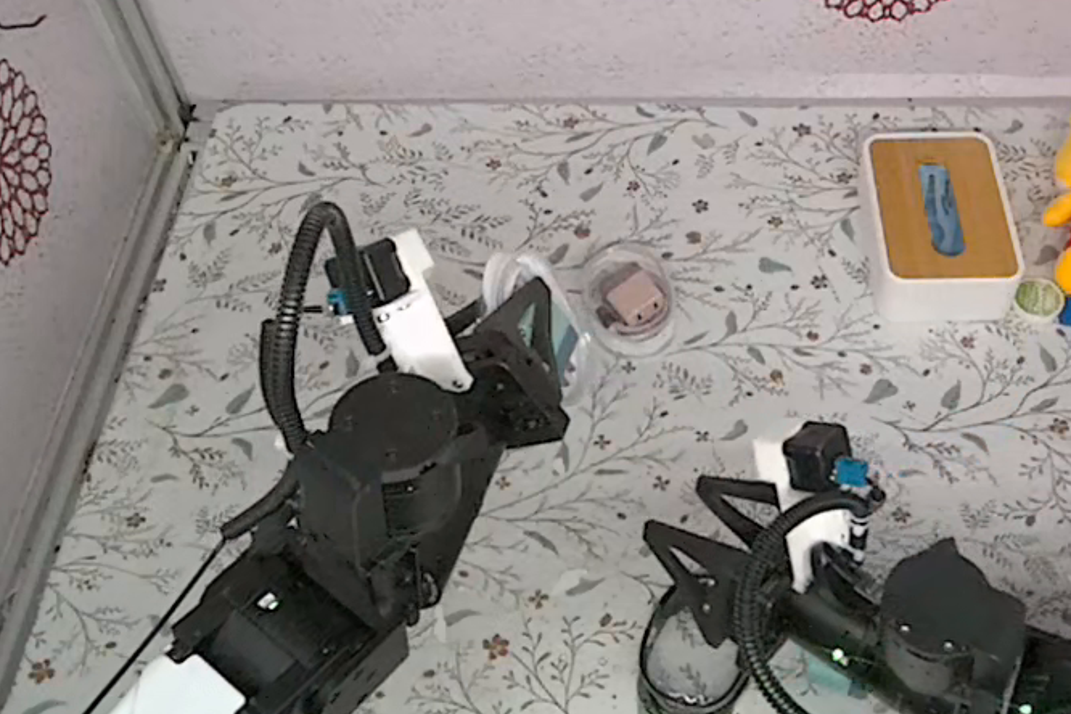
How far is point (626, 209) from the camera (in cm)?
115.6
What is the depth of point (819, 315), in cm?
108.1
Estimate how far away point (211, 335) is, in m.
1.07
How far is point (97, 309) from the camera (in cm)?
114.0
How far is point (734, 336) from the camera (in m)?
1.06
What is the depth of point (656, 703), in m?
0.83
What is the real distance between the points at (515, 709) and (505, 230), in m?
0.45
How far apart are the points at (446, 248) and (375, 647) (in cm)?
61.2
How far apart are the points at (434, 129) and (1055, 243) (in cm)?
62.4
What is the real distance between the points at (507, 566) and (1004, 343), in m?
0.47
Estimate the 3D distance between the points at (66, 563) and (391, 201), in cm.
41.8
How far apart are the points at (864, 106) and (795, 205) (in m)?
0.17
